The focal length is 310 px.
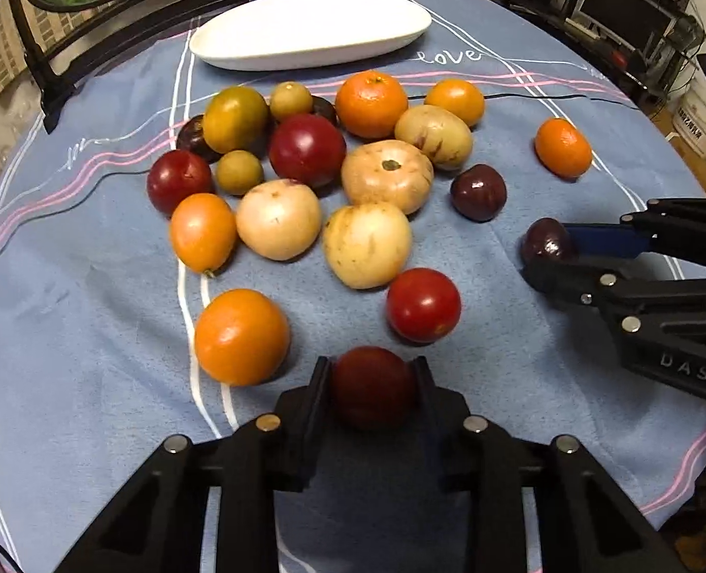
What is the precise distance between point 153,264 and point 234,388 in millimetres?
88

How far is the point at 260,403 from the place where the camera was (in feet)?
0.39

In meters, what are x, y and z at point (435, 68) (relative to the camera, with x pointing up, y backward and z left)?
(0.197, -0.224, -0.072)

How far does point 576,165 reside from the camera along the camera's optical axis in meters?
0.16

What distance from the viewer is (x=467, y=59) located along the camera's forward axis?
232 millimetres

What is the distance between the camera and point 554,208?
0.16 metres

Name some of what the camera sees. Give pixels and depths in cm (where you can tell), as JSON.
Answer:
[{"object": "blue striped tablecloth", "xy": [91, 318]}, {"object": "red tomato", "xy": [372, 389], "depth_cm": 10.2}, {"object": "white dish", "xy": [309, 30], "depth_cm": 26.1}]

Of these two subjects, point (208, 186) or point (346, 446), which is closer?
point (346, 446)

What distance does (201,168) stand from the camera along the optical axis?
0.15m

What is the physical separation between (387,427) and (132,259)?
0.17 metres

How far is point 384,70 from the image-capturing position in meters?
0.22

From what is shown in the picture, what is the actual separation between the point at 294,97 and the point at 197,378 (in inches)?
5.95

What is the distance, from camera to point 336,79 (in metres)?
0.21

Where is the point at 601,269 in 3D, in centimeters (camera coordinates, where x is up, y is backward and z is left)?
(0.7, -10.0, -10.3)

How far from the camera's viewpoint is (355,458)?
111mm

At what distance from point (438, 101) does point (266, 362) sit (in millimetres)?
183

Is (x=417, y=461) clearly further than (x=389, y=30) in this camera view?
No
